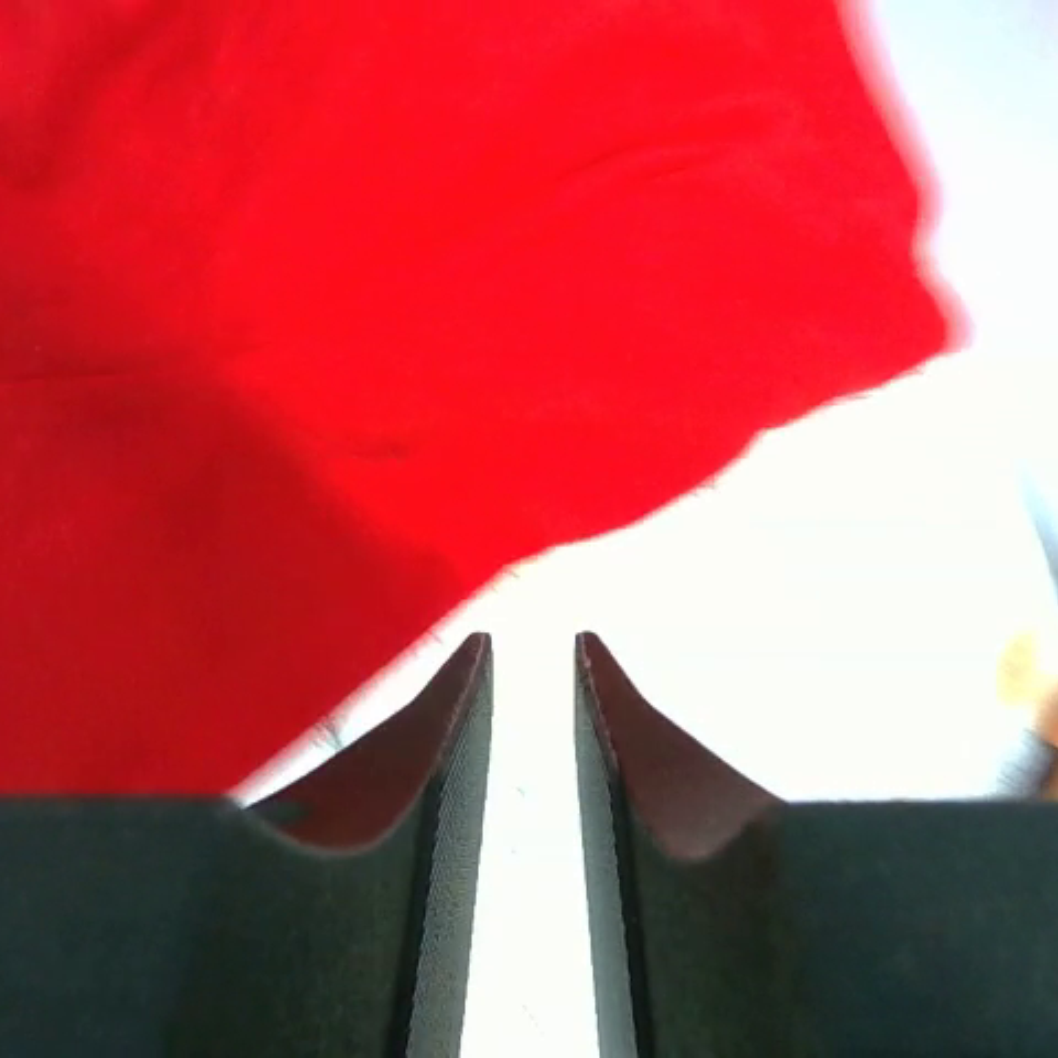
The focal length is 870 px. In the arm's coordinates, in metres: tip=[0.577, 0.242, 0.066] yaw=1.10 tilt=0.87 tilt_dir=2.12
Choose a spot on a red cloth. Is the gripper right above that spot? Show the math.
Red cloth: pixel (261, 318)
Spot straight below the gripper: (422, 598)
Offset right in the picture: about -0.032 m
Offset up in the picture: about 0.058 m
Picture right, in the arm's axes = (cos(yaw), sin(yaw)) = (cos(1.10), sin(1.10)) = (0.454, 0.891)
Picture up, in the arm's axes = (-sin(yaw), cos(yaw)) = (-0.891, 0.454)
Move = offset right * picture right + offset up * picture up = -0.032 * (0.454, 0.891) + 0.058 * (-0.891, 0.454) = (-0.066, -0.002) m
New position = tip + move = (0.577, 0.242) + (-0.066, -0.002) = (0.511, 0.240) m
Distance to move = sqrt((-0.066)^2 + (-0.002)^2) = 0.066 m
Lined up (within 0.02 m)? 0.066 >= 0.02, so no
